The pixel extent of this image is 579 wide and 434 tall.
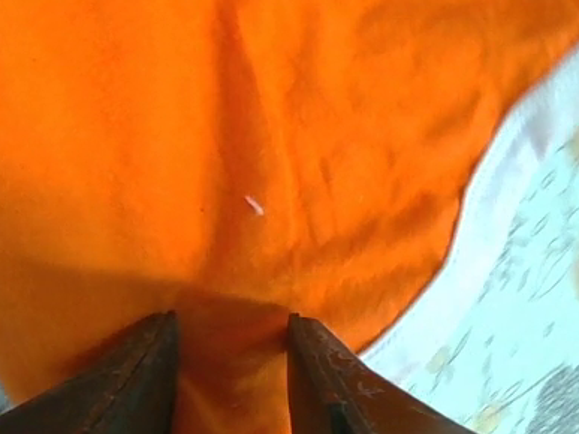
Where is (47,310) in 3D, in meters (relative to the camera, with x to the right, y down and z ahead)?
(-0.049, 0.019, 0.125)

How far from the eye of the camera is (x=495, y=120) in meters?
0.187

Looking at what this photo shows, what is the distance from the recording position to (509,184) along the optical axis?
0.660ft

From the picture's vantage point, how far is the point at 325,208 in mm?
157

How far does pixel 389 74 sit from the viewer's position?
0.533 ft

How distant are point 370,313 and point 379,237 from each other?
0.070ft

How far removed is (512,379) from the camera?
235 millimetres

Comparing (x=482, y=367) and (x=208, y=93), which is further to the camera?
(x=482, y=367)

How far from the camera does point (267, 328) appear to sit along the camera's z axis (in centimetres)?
15.0

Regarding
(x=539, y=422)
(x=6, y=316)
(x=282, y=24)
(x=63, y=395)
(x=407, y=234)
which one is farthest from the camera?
(x=539, y=422)

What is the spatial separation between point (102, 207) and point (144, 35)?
35 mm

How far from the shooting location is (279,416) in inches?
6.01

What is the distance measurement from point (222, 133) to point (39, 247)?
0.045 metres

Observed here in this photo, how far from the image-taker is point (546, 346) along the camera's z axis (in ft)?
0.793

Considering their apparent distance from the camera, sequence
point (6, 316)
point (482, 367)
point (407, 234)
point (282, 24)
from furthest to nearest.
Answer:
1. point (482, 367)
2. point (407, 234)
3. point (282, 24)
4. point (6, 316)

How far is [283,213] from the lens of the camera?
0.487 feet

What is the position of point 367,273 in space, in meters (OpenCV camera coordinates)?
(0.020, 0.015, 0.169)

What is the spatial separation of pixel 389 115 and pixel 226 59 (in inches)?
1.90

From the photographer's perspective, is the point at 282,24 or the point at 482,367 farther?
the point at 482,367

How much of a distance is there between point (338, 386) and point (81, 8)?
0.271ft

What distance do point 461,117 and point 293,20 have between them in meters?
0.059

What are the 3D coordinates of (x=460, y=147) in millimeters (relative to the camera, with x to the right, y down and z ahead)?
(46, -19, 182)

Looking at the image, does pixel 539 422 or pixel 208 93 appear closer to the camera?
pixel 208 93
